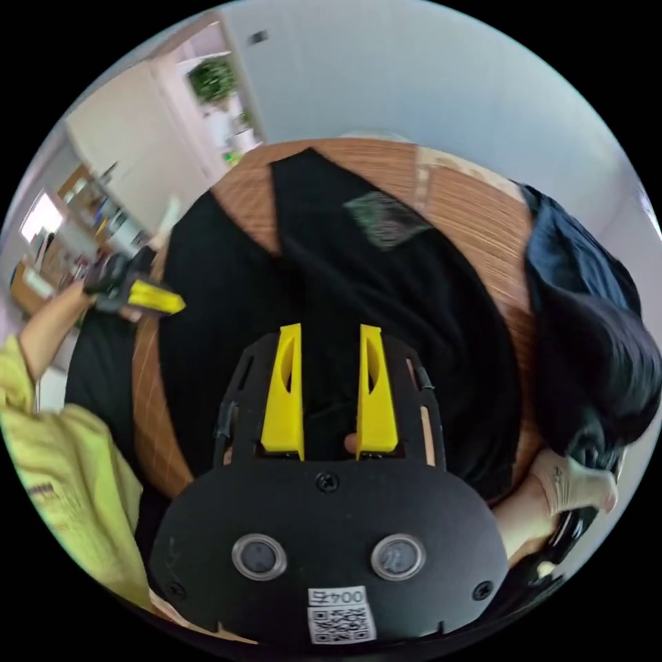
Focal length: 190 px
The depth gap between the surface at x=405, y=328 and the farther mat at x=476, y=214 is 9.3 centimetres.
The segment joining the pants at x=386, y=289 and the mat at x=476, y=214 has a length of 38.5 centimetres.
In the real scene, the surface at x=472, y=237 and the surface at x=405, y=328 are separated by 30.6 centimetres, point to point.
The distance from the camera to the surface at x=472, y=237 is 33.5 centimetres.
In camera coordinates, the pants at x=386, y=289 have a depth of 29.0 centimetres.
The distance from the camera to the surface at x=459, y=388 is 23.8 centimetres.
Along the camera's viewing axis, the surface at x=376, y=268 is 31.5 centimetres out.
